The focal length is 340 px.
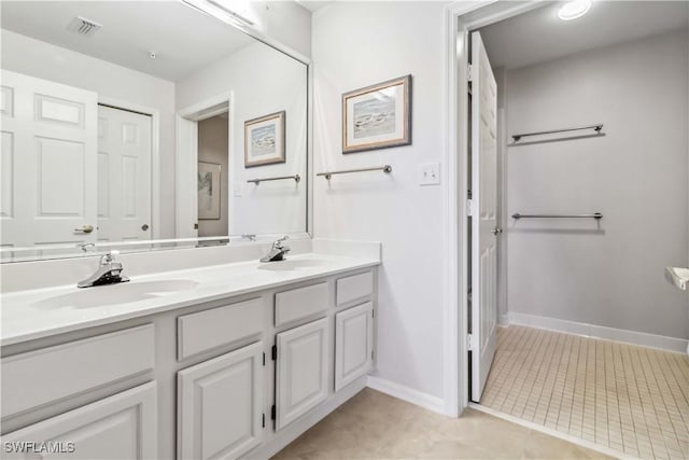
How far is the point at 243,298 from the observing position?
1.22 meters

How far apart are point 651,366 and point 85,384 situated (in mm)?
3096

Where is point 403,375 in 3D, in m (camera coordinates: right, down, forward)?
(0.32, 0.79, 1.86)

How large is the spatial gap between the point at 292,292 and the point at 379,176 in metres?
0.87

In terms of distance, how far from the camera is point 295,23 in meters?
2.13

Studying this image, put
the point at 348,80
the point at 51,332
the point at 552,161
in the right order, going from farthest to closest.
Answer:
the point at 552,161
the point at 348,80
the point at 51,332

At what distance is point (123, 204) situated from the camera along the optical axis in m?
1.41

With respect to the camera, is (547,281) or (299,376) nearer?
(299,376)

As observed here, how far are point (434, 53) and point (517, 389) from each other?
1.91m

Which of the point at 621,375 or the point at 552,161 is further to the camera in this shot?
the point at 552,161

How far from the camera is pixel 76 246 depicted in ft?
4.19

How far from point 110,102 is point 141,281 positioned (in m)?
0.73

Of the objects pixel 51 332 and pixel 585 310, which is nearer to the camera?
pixel 51 332

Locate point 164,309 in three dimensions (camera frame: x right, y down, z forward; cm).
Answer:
(-51, 23, 97)

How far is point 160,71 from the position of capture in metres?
1.53

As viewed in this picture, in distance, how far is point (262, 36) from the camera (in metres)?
1.91

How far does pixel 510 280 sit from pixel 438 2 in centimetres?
247

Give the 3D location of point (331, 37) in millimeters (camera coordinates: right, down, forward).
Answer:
(-85, -1217, 2146)

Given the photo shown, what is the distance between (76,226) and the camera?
128 centimetres

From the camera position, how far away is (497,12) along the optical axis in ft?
5.32

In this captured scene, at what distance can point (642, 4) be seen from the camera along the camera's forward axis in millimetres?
2168

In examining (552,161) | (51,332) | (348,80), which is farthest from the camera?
(552,161)

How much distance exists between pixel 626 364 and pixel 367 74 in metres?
2.56
